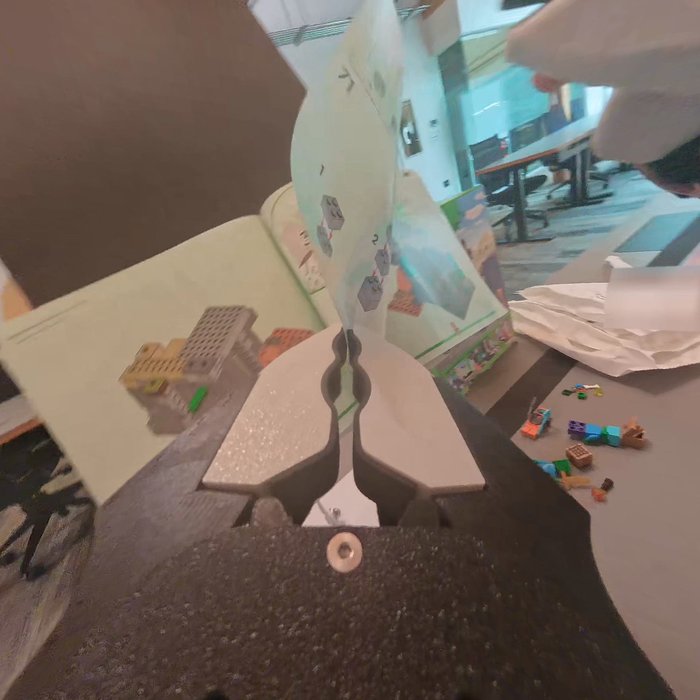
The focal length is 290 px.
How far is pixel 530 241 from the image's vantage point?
9.441 feet

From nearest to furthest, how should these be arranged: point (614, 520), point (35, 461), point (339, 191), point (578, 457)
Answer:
1. point (339, 191)
2. point (614, 520)
3. point (578, 457)
4. point (35, 461)

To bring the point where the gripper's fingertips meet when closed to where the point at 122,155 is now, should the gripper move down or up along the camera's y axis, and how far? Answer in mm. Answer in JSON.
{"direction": "up", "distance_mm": 138}

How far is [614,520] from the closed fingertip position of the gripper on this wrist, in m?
0.31

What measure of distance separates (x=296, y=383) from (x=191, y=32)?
14.27 inches

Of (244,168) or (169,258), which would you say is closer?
(169,258)

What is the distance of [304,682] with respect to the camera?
3.7 centimetres

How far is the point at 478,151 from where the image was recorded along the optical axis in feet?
10.46

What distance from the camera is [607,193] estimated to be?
10.294 feet

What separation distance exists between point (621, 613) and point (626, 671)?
276 millimetres

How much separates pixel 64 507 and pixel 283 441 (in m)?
2.46

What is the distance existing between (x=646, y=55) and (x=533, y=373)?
44.1cm

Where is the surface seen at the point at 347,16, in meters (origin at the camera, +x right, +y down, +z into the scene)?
(-0.032, -4.527, 3.987)

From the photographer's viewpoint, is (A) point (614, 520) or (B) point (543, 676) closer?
(B) point (543, 676)

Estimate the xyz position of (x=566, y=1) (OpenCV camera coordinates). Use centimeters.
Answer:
(5.2, -8.4, 7.1)

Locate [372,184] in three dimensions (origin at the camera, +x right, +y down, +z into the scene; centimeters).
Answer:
(0.7, -5.4, 9.6)

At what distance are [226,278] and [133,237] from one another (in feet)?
0.24

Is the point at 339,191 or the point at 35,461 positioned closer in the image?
the point at 339,191

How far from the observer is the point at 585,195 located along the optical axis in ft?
10.67

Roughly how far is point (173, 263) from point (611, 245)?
0.95m

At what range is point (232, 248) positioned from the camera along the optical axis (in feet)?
0.72

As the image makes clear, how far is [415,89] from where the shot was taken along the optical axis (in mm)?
4921

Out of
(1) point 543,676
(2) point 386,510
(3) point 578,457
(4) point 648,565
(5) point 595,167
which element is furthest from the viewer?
(5) point 595,167

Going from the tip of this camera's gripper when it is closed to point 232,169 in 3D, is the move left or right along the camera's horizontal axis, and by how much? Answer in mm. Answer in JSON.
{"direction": "left", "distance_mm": 98}

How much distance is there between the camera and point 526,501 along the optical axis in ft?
0.20

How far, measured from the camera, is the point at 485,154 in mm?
3204

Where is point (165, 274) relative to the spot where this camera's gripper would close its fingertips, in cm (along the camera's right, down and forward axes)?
(-12.9, -4.4, 6.3)
